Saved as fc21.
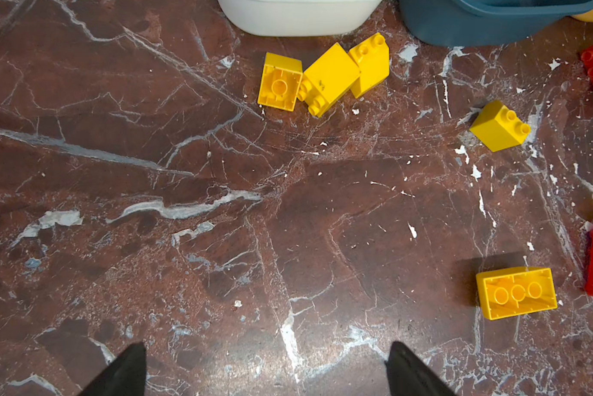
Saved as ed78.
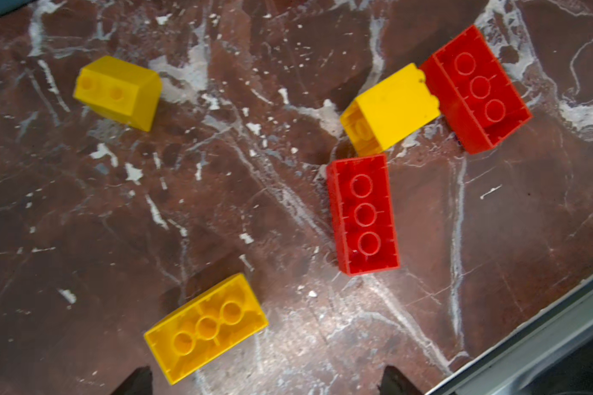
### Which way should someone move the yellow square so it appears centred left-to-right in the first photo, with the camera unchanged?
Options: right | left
left

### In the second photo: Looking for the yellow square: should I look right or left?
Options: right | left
right

